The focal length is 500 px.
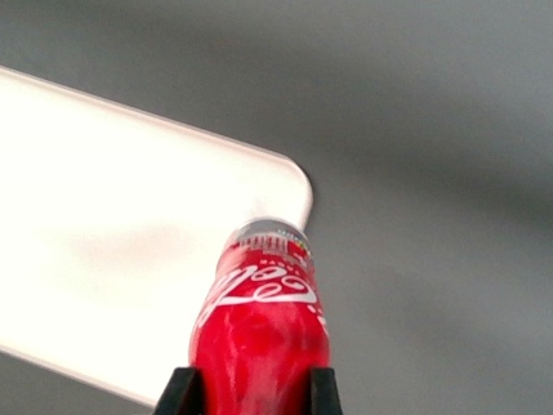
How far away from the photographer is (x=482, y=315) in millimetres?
481

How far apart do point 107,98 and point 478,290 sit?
41.3 centimetres

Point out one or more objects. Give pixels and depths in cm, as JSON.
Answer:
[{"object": "pale cream tray", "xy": [79, 224], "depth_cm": 50.9}, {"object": "glossy red coke bottle", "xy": [258, 355], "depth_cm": 14.3}]

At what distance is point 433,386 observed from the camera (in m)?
0.486

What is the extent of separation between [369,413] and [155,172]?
12.74 inches

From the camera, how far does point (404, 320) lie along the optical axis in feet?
1.597

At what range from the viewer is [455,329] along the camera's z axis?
0.483 m

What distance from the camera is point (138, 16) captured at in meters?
0.493

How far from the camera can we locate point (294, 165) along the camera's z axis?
0.485 m

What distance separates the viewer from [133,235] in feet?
1.655

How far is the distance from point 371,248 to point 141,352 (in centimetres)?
25.9

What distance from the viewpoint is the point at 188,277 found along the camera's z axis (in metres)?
0.502

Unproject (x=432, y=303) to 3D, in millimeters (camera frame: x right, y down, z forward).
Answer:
(153, 95, 485)

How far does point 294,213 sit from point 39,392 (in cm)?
33.4

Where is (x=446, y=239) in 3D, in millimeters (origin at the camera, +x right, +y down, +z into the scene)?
(165, 31, 481)
